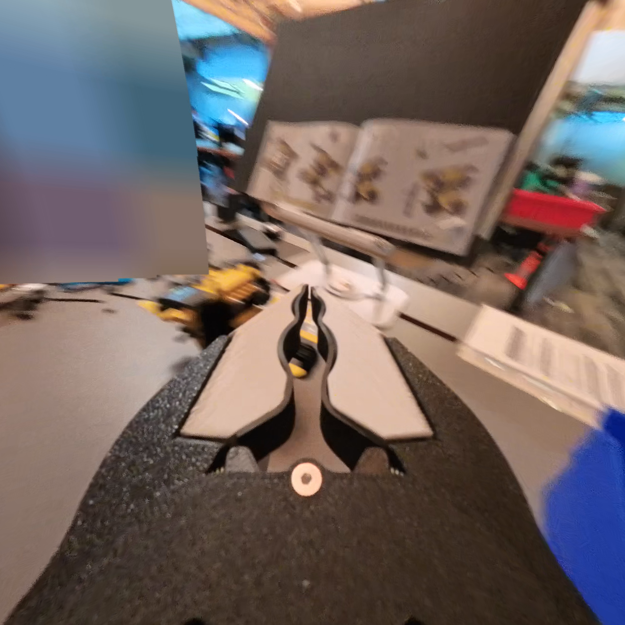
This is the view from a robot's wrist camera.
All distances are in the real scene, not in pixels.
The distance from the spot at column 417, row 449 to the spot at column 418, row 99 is 40 cm.
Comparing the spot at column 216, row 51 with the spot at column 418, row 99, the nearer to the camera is the spot at column 418, row 99.
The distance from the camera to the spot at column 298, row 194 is 42 cm.
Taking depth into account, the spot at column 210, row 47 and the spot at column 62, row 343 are 705 cm apart.
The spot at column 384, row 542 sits 4 cm from the camera.
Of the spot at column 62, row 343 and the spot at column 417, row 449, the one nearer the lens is the spot at column 417, row 449.
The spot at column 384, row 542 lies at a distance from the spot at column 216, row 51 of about 726 cm.
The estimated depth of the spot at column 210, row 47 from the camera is 495 cm.
